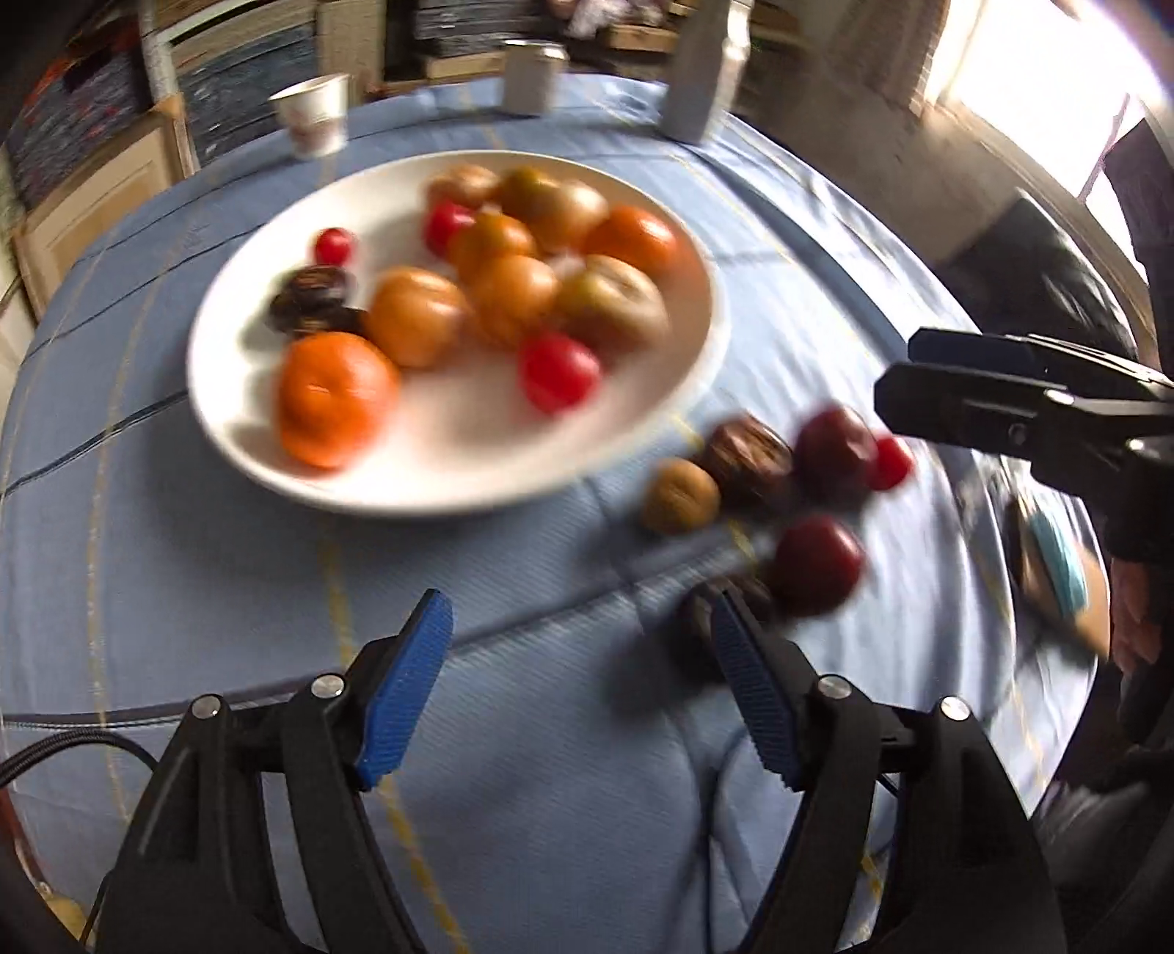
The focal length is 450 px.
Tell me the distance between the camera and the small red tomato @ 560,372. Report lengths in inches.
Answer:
6.2 inches.
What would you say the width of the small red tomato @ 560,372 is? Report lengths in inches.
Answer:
1.1 inches
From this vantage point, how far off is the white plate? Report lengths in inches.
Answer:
Estimated at 6.6 inches.
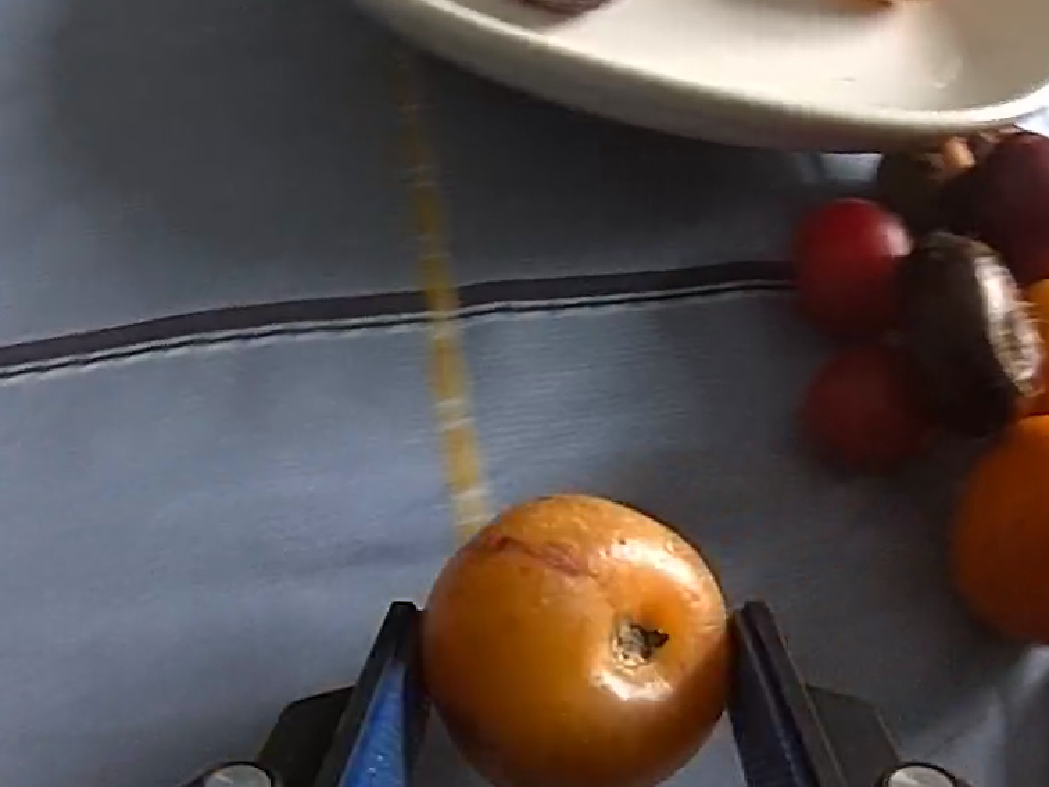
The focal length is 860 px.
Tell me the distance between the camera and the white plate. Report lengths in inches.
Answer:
8.5 inches.
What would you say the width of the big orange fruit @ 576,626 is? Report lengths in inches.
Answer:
1.6 inches
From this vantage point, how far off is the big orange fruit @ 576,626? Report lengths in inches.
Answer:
Estimated at 4.1 inches.
